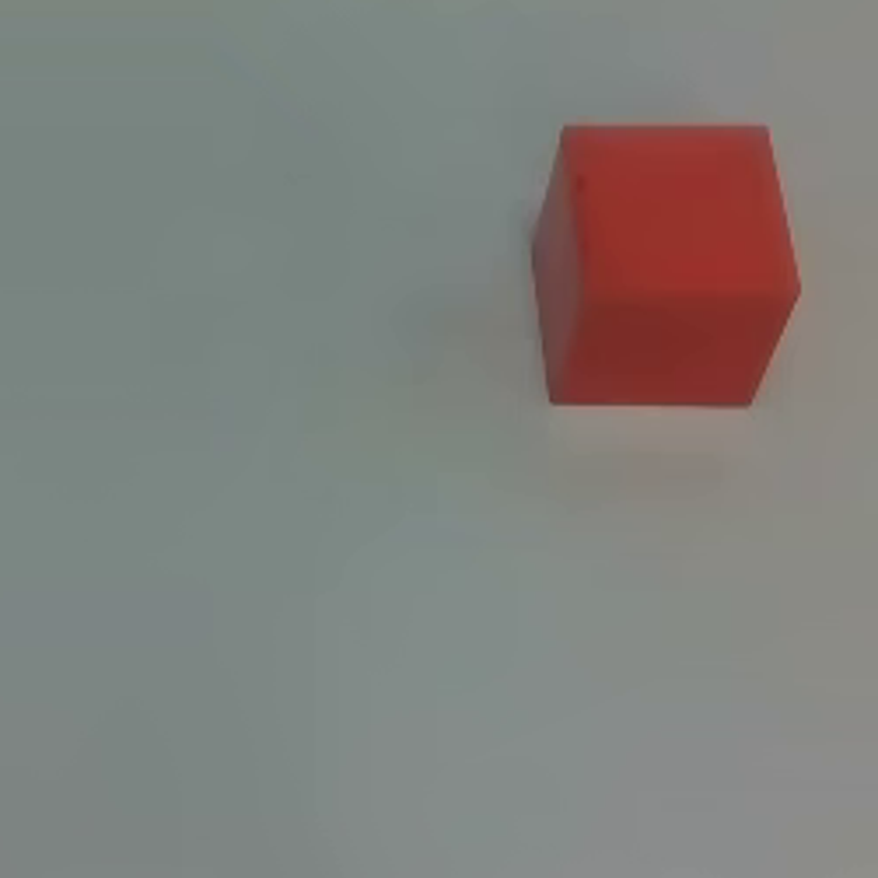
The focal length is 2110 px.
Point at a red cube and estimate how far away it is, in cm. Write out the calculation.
Pixel: (659, 243)
Endpoints: (666, 127), (666, 404)
Span in the image = 404 - 127 = 277 px
Real span ≈ 5.4 cm
Distance from the camera = focal length * real span / span in the image = 2110 * 5.4 / 277 = 41.1 cm
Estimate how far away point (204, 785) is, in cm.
36.5
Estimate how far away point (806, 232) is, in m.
0.446
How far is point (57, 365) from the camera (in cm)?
41.4
